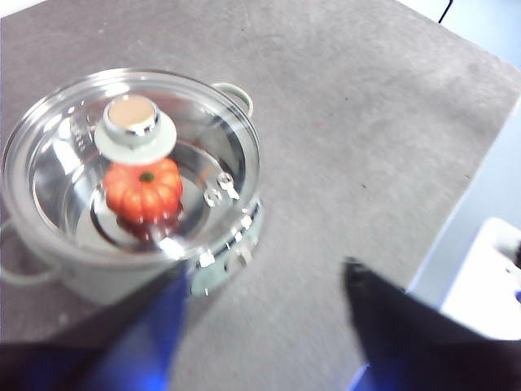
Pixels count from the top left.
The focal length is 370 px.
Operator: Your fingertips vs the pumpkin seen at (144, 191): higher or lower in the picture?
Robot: Lower
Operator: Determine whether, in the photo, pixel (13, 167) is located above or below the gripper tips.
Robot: Above
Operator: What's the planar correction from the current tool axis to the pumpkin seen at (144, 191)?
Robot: Left by 12.6 centimetres and down by 5.8 centimetres
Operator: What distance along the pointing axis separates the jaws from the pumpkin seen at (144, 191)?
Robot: 24.4 centimetres
